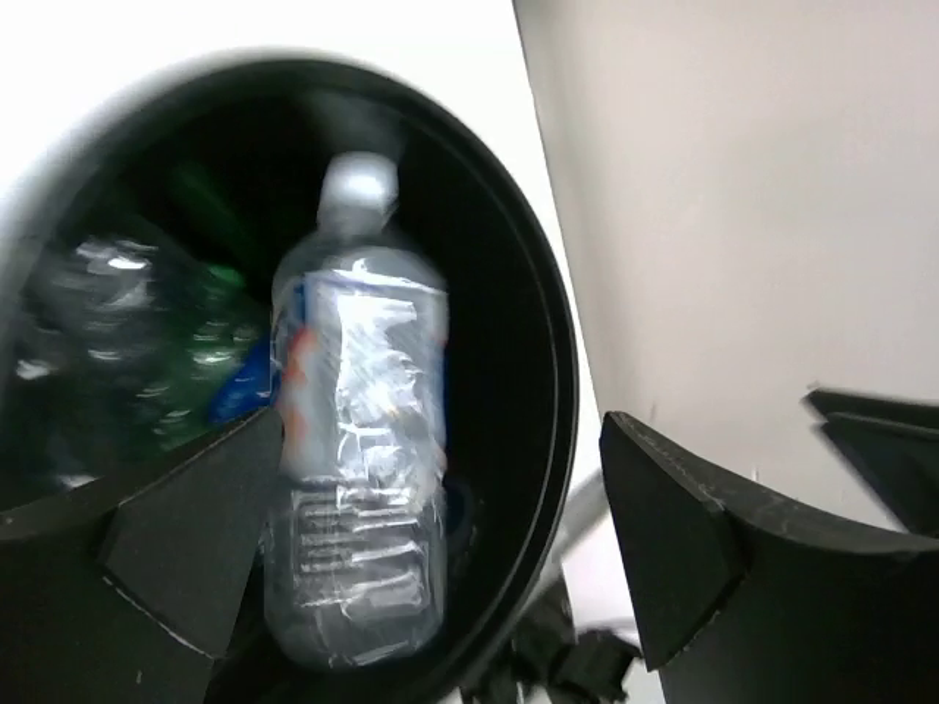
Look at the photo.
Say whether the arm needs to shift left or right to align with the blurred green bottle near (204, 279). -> Left
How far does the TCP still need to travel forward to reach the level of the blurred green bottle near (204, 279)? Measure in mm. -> 139 millimetres
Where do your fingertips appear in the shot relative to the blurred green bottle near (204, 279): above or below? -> Below
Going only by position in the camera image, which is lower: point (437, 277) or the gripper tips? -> The gripper tips
